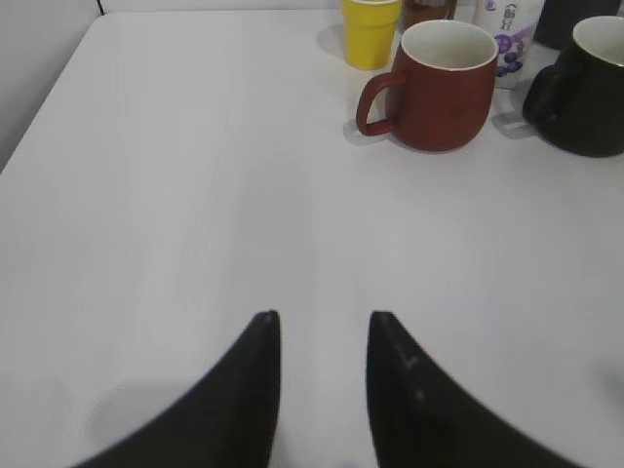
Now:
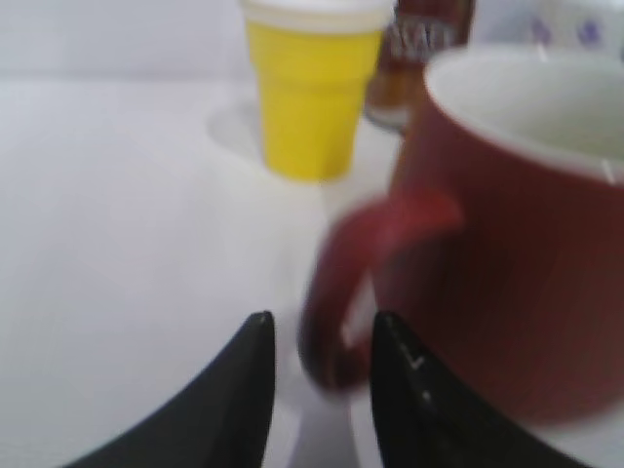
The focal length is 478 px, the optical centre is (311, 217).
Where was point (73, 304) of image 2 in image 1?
[278, 115]
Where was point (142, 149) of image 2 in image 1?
[289, 53]
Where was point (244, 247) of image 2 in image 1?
[338, 98]
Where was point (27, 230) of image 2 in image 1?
[252, 89]
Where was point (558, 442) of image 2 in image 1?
[439, 158]
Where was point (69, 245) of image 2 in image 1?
[270, 95]
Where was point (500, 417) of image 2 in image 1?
on the gripper
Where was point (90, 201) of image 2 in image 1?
[272, 78]
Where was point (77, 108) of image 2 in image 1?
[252, 30]
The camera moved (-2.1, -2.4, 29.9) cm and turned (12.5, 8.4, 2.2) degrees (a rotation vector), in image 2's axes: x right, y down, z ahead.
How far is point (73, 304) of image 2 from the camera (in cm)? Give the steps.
Match in image 1: (278, 115)
Lens distortion: small
With the camera's turn undone = (278, 115) rotated by (-12.5, -8.4, -2.2) degrees = (206, 223)
Parallax in x = 206 - 73 = 133 px
Pixels from centre = 206 - 311 = -105 px
Depth = (focal length × move right - pixels from centre × move ahead) / parallax = (478 × (-2.1) - (-105) × 29.9) / 133 = (-1003.8 - (-3139.5)) / 133 = 2135.7 / 133 = 16.1 cm
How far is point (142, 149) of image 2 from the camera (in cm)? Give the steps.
Match in image 1: (289, 53)
Lens distortion: small
With the camera's turn undone = (289, 53) rotated by (-12.5, -8.4, -2.2) degrees = (216, 164)
Parallax in x = 216 - 142 = 74 px
Pixels from centre = 216 - 311 = -95 px
Depth = (focal length × move right - pixels from centre × move ahead) / parallax = (478 × (-2.1) - (-95) × 29.9) / 74 = (-1003.8 - (-2840.5)) / 74 = 1836.7 / 74 = 24.8 cm
